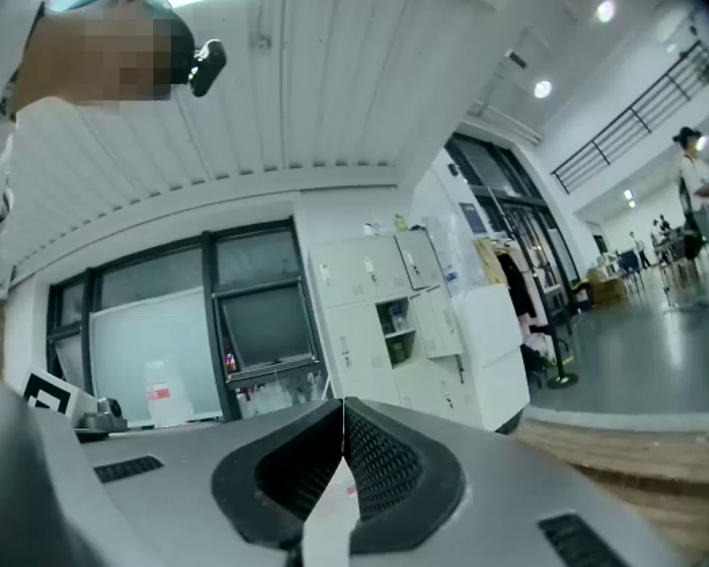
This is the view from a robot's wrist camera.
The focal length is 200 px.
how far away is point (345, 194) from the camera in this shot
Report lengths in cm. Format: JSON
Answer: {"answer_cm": 206}
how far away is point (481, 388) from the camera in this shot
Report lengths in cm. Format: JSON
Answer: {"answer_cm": 119}
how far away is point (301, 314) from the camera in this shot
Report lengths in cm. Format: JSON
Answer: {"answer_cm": 186}
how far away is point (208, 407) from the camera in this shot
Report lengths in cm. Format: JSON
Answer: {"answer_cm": 134}
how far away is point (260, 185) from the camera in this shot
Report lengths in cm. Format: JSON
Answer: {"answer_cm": 178}
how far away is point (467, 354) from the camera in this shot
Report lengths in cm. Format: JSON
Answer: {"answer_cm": 128}
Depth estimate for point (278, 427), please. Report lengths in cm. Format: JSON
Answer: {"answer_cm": 7}
